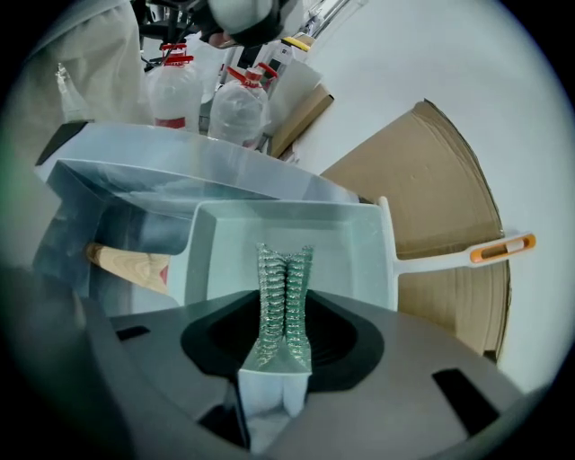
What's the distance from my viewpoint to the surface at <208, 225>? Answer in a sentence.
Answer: From the lens, the surface at <208, 225> is about 14.5 centimeters away.
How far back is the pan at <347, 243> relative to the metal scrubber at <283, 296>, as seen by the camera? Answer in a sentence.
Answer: The pan at <347, 243> is more remote from the camera than the metal scrubber at <283, 296> by 5.3 centimeters.
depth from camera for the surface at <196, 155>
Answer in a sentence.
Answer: The surface at <196, 155> lies at roughly 10.1 centimeters from the camera.
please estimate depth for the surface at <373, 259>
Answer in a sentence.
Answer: The surface at <373, 259> lies at roughly 12.4 centimeters from the camera.
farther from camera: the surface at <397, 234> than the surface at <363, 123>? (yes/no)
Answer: No
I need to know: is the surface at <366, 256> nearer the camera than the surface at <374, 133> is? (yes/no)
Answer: Yes
